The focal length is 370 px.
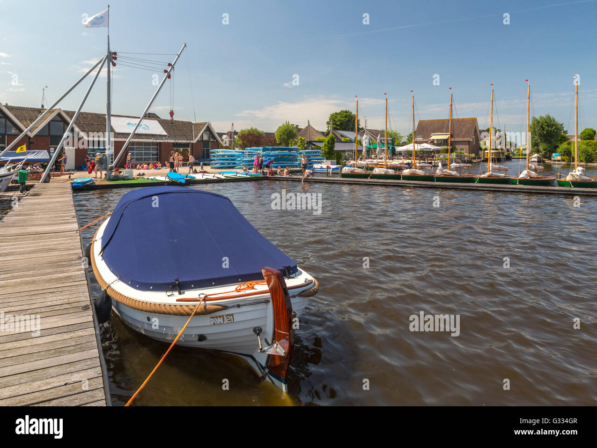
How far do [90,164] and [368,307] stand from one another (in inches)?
1264

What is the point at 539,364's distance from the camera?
250 inches

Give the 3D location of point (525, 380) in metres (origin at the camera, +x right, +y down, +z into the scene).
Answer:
(3.61, 2.49, 5.94)

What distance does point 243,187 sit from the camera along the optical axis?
102 ft

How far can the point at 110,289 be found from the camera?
6244mm

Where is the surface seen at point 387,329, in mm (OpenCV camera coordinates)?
(1807, 2135, 7561)

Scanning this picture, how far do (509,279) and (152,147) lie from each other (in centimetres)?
4597

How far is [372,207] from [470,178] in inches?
607

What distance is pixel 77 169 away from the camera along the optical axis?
39.1 metres

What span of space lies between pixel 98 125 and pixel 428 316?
4631 cm

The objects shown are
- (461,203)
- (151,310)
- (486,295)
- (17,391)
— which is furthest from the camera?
(461,203)

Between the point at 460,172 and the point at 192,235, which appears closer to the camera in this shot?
the point at 192,235

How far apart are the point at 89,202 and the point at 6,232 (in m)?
11.0

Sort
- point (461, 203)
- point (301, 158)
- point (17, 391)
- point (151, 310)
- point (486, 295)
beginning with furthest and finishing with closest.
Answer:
point (301, 158), point (461, 203), point (486, 295), point (151, 310), point (17, 391)

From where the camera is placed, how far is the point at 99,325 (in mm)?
7349

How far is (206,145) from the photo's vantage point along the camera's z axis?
53.7 metres

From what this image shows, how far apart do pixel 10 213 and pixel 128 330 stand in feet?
33.3

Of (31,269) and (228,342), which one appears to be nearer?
(228,342)

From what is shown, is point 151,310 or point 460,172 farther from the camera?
point 460,172

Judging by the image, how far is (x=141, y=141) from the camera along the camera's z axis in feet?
150

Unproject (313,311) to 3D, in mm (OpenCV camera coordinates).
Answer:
(346, 1958, 8338)

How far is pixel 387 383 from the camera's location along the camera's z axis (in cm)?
587
